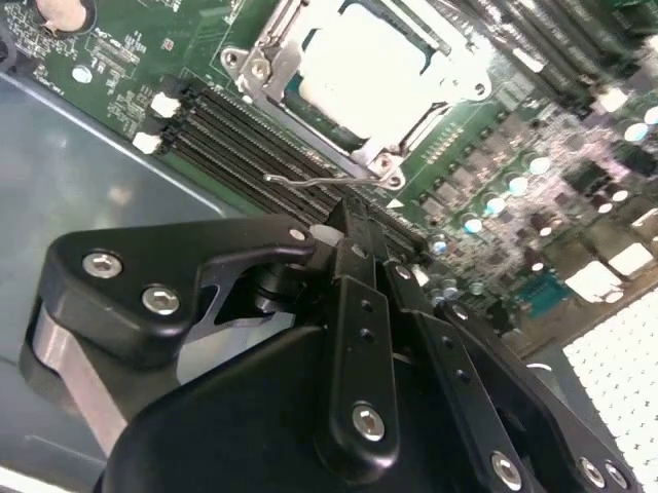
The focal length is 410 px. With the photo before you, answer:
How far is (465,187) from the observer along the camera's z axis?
20.0 cm

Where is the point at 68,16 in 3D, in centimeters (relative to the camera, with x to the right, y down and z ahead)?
(-10.6, -9.4, 16.6)

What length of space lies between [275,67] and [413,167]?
0.260 ft

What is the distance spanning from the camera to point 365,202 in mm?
211

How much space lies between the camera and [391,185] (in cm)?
20.4

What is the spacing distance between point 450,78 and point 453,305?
10.3 cm

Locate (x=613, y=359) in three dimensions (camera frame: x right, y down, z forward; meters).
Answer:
(0.131, 0.053, 0.185)

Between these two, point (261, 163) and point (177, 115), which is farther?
point (261, 163)

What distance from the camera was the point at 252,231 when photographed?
0.101 metres

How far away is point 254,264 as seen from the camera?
0.321 feet

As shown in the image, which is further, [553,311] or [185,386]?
[553,311]

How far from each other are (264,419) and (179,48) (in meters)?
0.168

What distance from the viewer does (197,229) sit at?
0.300 feet

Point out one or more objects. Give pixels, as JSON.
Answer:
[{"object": "thin wire lever", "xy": [320, 180]}]

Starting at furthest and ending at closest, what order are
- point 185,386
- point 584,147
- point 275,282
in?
point 584,147
point 275,282
point 185,386

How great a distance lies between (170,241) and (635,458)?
19.0 cm

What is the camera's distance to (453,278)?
234 millimetres

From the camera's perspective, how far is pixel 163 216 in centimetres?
20.5
